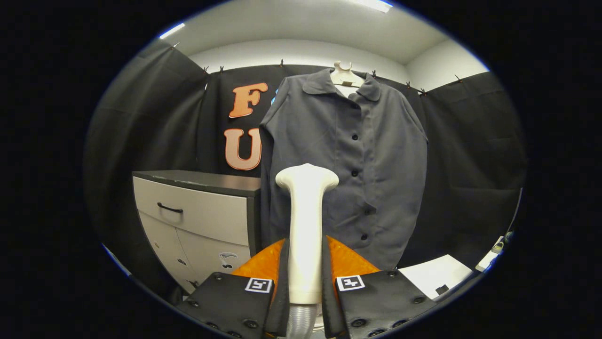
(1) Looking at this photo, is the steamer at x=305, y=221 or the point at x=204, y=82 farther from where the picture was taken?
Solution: The point at x=204, y=82.
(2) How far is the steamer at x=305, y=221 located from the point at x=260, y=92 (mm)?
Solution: 1166 mm.
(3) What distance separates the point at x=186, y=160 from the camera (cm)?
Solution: 85.8 cm.
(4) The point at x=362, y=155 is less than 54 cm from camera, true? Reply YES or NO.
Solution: YES.
